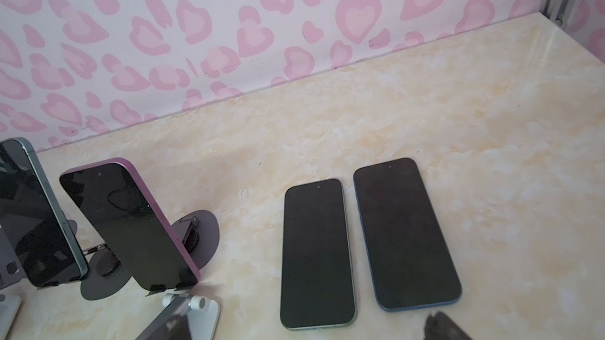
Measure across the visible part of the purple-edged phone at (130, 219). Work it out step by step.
Physical size ≈ 14.8 cm
Edge pixels: (88, 164), (184, 288)
Size in the image = √((184 − 88)² + (288 − 164)²) = 157 px
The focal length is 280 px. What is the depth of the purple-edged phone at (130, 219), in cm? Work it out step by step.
Depth = focal length × physical size ÷ size in the image = 280 × 14.8 ÷ 157 = 26.4 cm
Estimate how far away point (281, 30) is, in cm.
47.0
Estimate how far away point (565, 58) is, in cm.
35.3
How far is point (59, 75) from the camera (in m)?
0.522
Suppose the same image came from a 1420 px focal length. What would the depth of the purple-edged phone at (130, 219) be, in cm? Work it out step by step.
Depth = focal length × physical size ÷ size in the image = 1420 × 14.8 ÷ 157 = 133.9 cm
